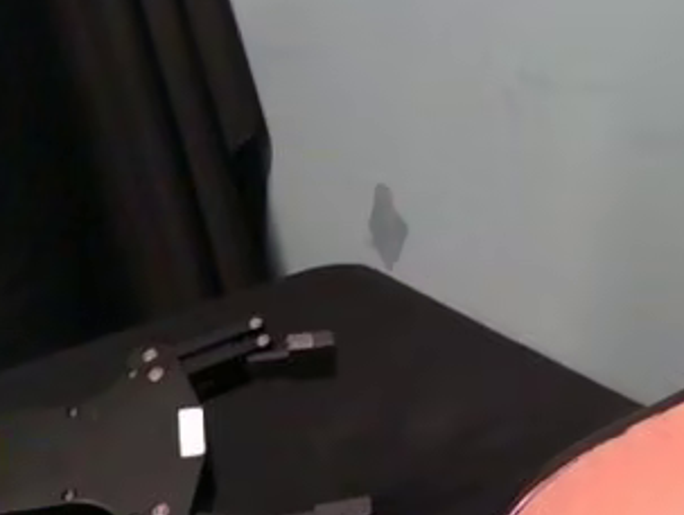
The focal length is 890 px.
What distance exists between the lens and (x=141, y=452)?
29.6 cm

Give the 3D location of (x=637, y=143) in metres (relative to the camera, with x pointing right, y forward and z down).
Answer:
(0.156, 0.468, -0.060)

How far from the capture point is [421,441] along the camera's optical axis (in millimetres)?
520

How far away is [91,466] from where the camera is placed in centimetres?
29.3

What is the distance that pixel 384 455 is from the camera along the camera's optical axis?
1.677 feet

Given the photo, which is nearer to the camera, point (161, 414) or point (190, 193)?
point (161, 414)

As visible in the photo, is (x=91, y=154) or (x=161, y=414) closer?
(x=161, y=414)

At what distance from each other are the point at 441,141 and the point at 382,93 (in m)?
0.077

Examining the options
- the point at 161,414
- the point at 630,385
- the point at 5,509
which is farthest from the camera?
the point at 630,385

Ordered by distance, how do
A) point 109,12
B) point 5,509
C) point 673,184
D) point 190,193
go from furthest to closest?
point 190,193 > point 109,12 > point 673,184 > point 5,509

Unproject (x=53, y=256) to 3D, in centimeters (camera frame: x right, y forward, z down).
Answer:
(-28.4, 90.8, 0.1)

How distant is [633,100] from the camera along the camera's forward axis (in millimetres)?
462

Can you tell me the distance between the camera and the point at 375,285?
761 mm

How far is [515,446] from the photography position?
0.496 meters

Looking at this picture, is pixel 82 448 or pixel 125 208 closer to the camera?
pixel 82 448

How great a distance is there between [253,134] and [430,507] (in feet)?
1.810

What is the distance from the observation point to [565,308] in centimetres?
56.4

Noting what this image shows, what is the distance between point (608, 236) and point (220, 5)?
52.4 cm

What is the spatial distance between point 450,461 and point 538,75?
22.9cm

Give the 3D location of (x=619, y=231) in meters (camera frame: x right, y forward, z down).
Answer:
(0.157, 0.499, -0.014)

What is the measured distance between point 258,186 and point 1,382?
36.3 centimetres

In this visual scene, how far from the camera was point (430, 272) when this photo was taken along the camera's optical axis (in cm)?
71.4

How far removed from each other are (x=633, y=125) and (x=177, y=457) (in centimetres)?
30.1
